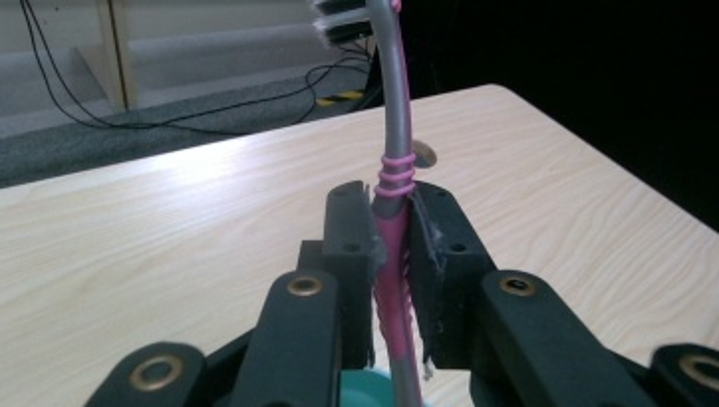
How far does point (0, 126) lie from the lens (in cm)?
125.5

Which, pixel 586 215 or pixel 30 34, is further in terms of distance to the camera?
pixel 30 34

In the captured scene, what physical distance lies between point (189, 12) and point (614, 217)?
4.510 feet

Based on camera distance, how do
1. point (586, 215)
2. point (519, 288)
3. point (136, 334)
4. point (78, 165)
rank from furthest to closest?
point (78, 165), point (586, 215), point (136, 334), point (519, 288)

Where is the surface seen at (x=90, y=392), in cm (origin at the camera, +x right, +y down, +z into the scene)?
(-14.8, 10.4, 23.4)

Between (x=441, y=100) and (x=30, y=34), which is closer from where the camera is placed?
(x=441, y=100)

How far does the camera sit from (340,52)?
210.3cm

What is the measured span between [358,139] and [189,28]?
3.998 ft

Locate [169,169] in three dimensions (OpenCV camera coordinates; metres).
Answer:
(-0.164, -0.029, 0.365)

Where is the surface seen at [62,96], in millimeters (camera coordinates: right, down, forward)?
(-1009, -365, 1413)

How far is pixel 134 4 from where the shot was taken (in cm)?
123.1

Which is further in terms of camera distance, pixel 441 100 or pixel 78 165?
pixel 78 165

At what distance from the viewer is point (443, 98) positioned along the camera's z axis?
1.860 feet

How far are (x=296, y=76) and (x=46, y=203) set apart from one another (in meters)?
1.68

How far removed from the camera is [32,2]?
106.7 cm

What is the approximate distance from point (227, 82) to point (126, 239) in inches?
62.42

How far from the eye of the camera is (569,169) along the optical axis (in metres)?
0.51

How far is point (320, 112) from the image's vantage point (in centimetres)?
173.9

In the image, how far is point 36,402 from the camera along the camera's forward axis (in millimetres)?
224

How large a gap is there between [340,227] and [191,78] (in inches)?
70.25

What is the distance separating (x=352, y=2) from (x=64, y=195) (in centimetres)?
32.3

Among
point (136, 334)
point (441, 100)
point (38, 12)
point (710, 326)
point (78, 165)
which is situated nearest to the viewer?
point (136, 334)

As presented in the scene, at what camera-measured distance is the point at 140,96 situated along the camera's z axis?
1512 millimetres
